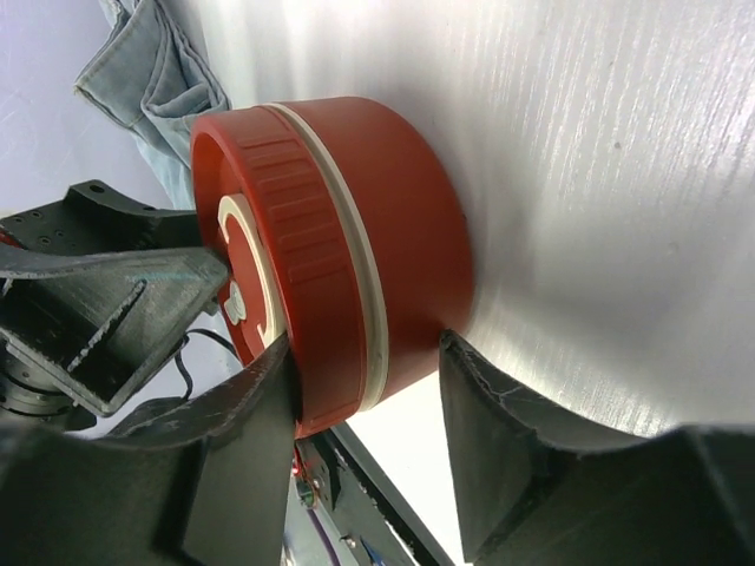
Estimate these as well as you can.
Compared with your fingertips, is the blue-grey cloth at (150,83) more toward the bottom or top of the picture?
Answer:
The blue-grey cloth at (150,83) is closer to the top edge than the fingertips.
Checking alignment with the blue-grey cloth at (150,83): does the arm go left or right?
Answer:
Hmm, left.
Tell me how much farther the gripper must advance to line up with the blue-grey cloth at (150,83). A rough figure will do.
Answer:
It's 9 in.
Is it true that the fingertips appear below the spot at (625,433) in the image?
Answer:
No.
